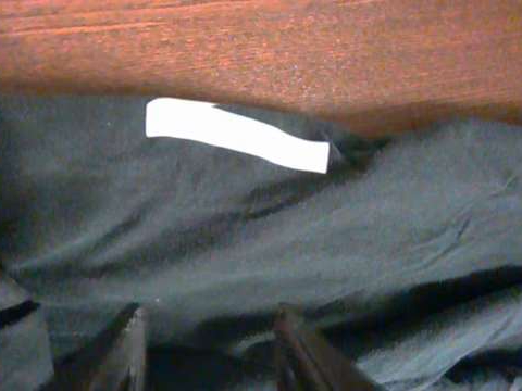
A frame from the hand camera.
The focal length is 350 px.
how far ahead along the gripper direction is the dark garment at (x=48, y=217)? About 5.8 cm.
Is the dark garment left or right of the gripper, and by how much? Left 6.8 cm.
